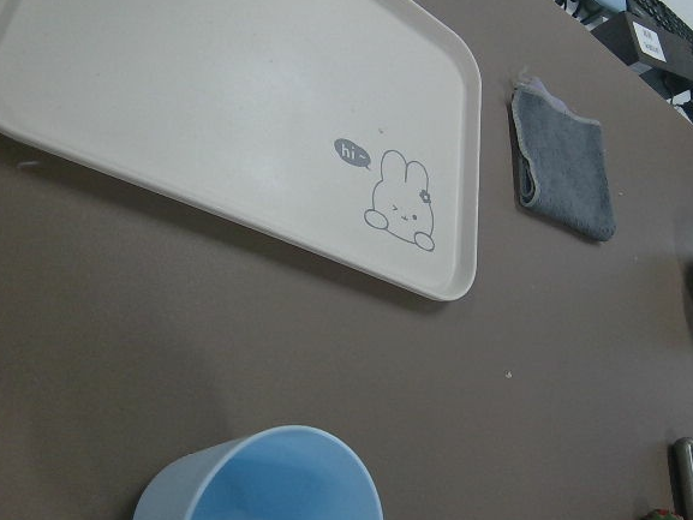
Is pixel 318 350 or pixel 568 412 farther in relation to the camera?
pixel 568 412

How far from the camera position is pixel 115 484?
22.8 centimetres

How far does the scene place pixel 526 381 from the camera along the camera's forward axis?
0.40 meters

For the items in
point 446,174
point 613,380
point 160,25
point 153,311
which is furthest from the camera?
point 613,380

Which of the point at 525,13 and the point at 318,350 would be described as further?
the point at 525,13

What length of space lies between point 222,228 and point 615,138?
475 millimetres

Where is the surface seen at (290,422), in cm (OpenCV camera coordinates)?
(-2.9, 8.2, 28.2)

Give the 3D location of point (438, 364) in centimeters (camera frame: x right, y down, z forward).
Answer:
(5.9, 6.6, 35.4)

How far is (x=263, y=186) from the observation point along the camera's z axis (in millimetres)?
308

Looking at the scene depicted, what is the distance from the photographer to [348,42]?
1.245 feet

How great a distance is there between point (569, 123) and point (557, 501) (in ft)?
1.08

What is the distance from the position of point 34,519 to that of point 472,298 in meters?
0.28

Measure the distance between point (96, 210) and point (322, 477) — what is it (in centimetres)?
15.3

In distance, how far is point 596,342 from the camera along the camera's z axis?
1.536ft

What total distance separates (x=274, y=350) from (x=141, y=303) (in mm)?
71

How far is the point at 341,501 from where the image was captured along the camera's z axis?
0.22 metres

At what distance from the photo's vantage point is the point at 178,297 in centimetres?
26.5

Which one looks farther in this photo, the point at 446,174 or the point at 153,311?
the point at 446,174

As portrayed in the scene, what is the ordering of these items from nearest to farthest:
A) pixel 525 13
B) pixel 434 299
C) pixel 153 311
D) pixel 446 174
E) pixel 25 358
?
pixel 25 358
pixel 153 311
pixel 434 299
pixel 446 174
pixel 525 13

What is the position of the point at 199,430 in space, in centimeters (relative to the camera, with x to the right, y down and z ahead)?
(-6.7, 7.8, 25.4)

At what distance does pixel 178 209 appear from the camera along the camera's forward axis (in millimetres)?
276

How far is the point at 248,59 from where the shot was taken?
32.4 cm

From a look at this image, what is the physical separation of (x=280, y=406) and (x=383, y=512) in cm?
8.5
